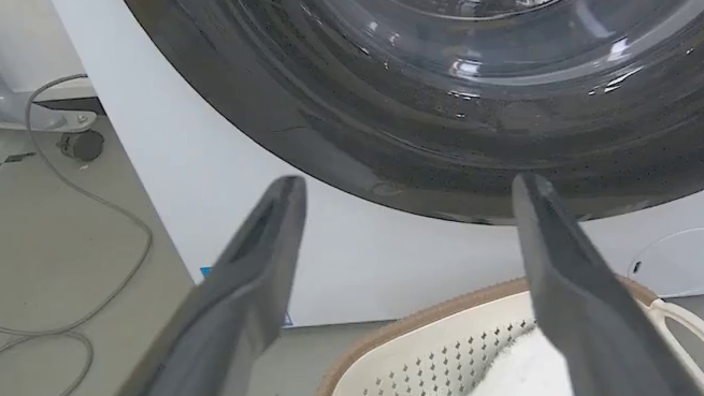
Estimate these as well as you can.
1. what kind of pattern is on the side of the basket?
rows of small holes
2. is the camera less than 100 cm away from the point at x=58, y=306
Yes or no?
Yes
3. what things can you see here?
washing machine, laundry basket, gripper fingers, grey cable, caster wheel
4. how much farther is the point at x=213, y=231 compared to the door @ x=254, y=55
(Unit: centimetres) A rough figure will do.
15
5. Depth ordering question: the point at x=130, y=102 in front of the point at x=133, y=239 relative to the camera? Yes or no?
Yes
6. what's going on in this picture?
a gripper is in front of a white front-loading washing machine with a dark round door, and a basket sits on the floor below it.
